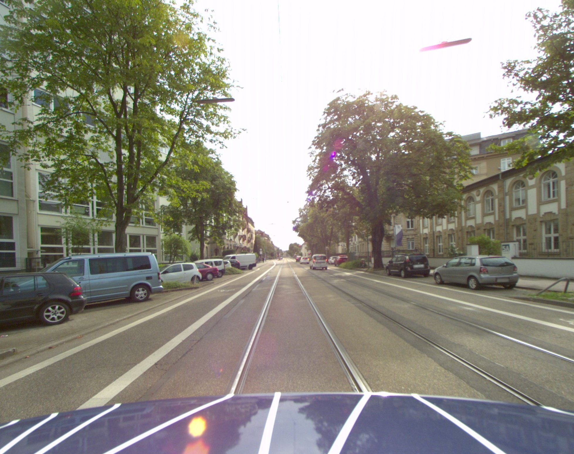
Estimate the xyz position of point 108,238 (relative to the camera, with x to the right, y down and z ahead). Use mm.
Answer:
(-15440, 976, 22483)

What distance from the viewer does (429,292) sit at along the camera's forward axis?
36.9ft

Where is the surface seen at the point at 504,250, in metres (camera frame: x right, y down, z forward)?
(12.45, 1.42, 15.79)

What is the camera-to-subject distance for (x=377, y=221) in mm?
24514

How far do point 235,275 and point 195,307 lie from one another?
1596 cm

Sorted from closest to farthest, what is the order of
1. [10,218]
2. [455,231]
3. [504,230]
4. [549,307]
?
[549,307]
[10,218]
[504,230]
[455,231]

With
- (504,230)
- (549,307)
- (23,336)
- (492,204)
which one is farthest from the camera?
(492,204)

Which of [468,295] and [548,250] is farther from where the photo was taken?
[548,250]

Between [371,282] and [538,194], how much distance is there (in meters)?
15.5

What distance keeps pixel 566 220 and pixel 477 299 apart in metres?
15.0

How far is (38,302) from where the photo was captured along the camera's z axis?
6.40 m

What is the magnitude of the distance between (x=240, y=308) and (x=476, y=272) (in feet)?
31.9

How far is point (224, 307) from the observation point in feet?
29.6

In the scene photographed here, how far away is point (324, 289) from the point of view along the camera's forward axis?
41.9ft

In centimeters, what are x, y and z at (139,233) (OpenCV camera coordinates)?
(-1457, 67, 2575)

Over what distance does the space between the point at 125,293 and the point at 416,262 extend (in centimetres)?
1639

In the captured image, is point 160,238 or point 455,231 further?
point 455,231

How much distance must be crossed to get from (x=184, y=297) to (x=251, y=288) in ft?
12.8

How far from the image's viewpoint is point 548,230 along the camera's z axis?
20.4 metres

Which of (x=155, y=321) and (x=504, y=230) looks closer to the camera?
(x=155, y=321)

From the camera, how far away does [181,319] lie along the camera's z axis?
24.0 feet

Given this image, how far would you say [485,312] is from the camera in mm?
7423

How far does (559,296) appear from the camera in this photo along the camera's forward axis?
9.47 metres
